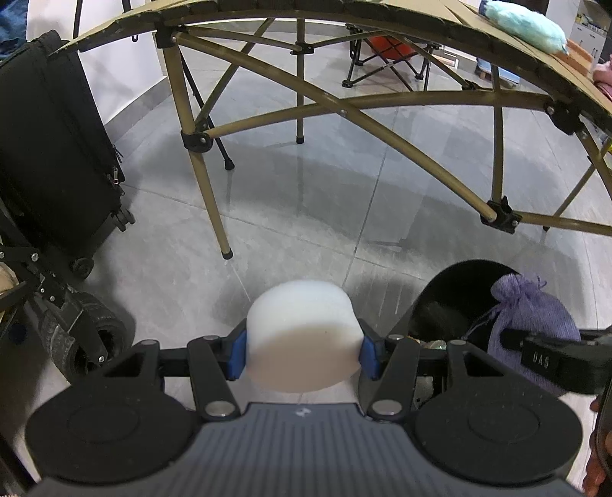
Now determine: point (405, 399) or point (74, 239), which is farther from the camera?
Answer: Point (74, 239) is more distant.
At what distance from the camera does point (295, 372) appear?
Answer: Roughly 12.2 cm from the viewpoint.
From point (405, 399), how far is point (74, 239)?
Answer: Best guess: 70.2 cm.
Give the depth of point (305, 455) relative to the camera.
Answer: 4.5 cm or so.
Tell me the distance from the viewpoint to point (319, 134).
Answer: It's roughly 82.1 cm from the lens.
